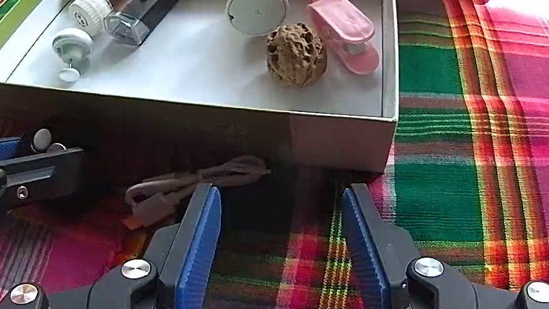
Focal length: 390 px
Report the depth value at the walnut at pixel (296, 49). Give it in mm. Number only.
169
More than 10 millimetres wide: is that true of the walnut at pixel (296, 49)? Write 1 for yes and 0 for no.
1
